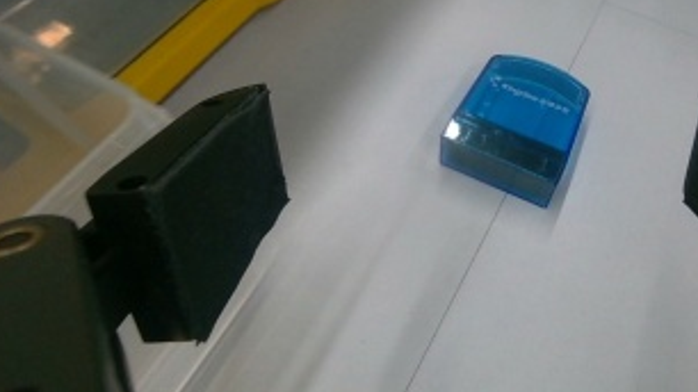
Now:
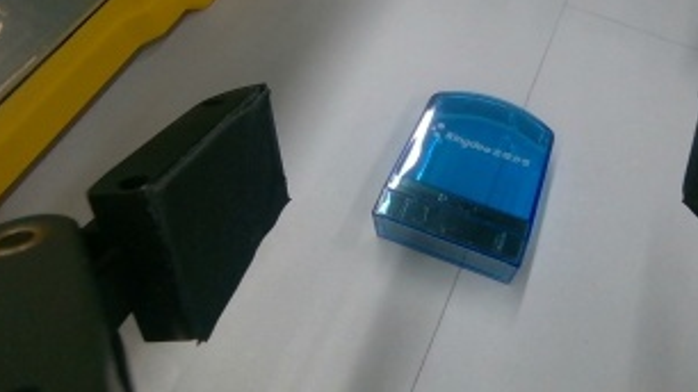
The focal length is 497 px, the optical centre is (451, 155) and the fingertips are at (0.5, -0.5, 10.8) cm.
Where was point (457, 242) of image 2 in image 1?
[508, 163]
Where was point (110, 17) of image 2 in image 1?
out of view
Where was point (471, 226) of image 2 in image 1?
[519, 152]
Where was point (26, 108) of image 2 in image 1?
[171, 48]
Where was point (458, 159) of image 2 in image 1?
[512, 104]
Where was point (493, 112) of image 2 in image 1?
[540, 76]
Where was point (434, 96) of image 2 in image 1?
[493, 58]
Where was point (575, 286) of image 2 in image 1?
[602, 215]
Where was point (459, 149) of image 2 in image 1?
[512, 96]
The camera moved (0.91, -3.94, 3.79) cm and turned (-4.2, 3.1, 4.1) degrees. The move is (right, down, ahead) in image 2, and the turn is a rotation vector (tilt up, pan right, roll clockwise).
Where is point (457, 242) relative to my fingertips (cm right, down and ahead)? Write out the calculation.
Match in image 1: (508, 163)
Lens distortion: small
Without the rotation = (508, 163) rotated by (4.2, -3.1, -4.1) degrees = (480, 123)
Disparity in y = 123 - 242 = -119 px
Pixels from centre = 123 - 155 = -32 px
Depth = (focal length * move down - pixels from centre * move ahead) / disparity = (497 * (-3.94) - (-32) * 3.79) / (-119) = (-1958.18 - (-121.28)) / (-119) = -1836.9 / (-119) = 15.4 cm
Right of the camera = (x - centre x) * depth / focal length = (457 - 451) * 15.4 / 497 = 0.2 cm
Down from the camera = (y - centre y) * depth / focal length = (242 - 155) * 15.4 / 497 = 2.7 cm
From the fingertips = (right, down, depth) - fingertips = (0.2, 2.7, 15.4) - (0.5, -0.5, 10.8) = (-0.3, 3.2, 4.6) cm
Between the fingers? no
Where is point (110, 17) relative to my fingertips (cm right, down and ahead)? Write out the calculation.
Match in image 1: out of view, so can't triangulate
Depth ≈ 18.5 cm
Right of the camera = (x - centre x) * depth / focal length = (110 - 451) * 18.5 / 497 = -12.7 cm
Down from the camera = (y - centre y) * depth / focal length = (17 - 155) * 18.5 / 497 = -5.1 cm
From the fingertips = (right, down, depth) - fingertips = (-12.7, -5.1, 18.5) - (0.5, -0.5, 10.8) = (-13.2, -4.6, 7.7) cm
Between the fingers? no
